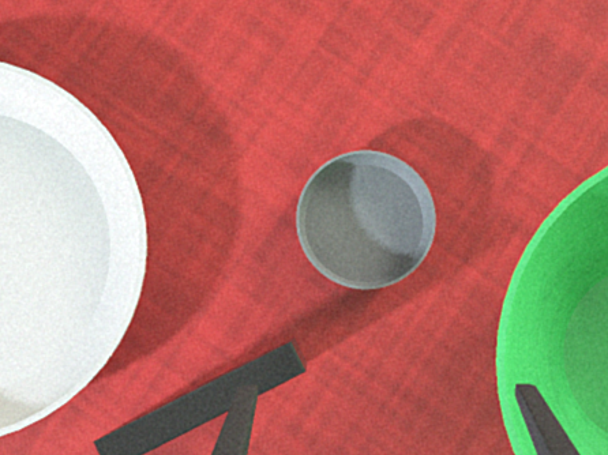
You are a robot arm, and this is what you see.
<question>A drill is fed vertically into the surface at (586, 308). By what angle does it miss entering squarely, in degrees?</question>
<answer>1</answer>
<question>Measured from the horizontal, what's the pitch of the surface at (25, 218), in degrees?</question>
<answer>0</answer>
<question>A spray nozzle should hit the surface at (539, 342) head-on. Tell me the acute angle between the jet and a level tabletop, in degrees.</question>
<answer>40</answer>
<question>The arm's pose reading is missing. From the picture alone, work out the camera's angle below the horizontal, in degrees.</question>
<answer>83</answer>
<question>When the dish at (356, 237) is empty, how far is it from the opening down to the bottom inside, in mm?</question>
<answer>11</answer>
